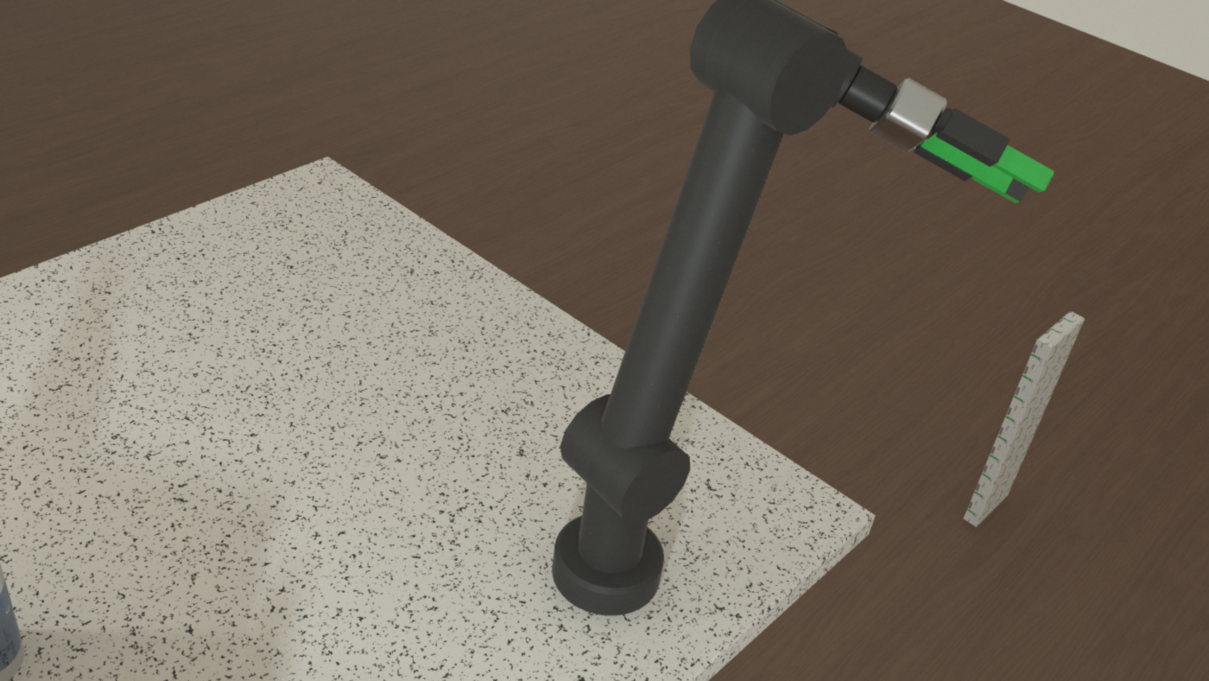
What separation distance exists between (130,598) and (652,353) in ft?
1.567

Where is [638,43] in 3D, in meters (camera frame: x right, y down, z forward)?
(0.114, -0.995, 4.155)

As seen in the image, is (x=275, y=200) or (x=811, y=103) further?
(x=275, y=200)

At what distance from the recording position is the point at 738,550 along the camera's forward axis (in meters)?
1.131

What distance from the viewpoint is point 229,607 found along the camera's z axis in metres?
1.018

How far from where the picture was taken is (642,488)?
96.7 centimetres

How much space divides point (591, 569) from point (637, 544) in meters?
0.047

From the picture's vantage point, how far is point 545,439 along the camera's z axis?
4.001ft

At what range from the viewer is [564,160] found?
3.488 meters

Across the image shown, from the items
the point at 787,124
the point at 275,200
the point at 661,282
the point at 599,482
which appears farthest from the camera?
the point at 275,200

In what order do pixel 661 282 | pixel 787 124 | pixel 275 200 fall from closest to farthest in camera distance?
pixel 787 124 < pixel 661 282 < pixel 275 200

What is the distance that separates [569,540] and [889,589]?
1432 millimetres

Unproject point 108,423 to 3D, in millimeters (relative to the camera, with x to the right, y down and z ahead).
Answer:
(-469, 79, 1170)

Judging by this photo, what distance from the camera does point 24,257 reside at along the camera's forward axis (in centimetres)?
286.5

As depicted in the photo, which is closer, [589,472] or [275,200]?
[589,472]

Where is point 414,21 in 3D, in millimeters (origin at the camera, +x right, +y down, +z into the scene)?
(-630, -1056, 4099)

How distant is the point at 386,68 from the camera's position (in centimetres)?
380.9

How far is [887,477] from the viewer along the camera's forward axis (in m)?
2.597

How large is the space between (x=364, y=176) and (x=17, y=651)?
246.2cm

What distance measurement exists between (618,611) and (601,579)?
0.033 meters

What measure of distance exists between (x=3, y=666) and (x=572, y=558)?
44.6 cm

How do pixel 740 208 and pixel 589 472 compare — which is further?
pixel 589 472

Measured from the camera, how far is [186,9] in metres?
3.982
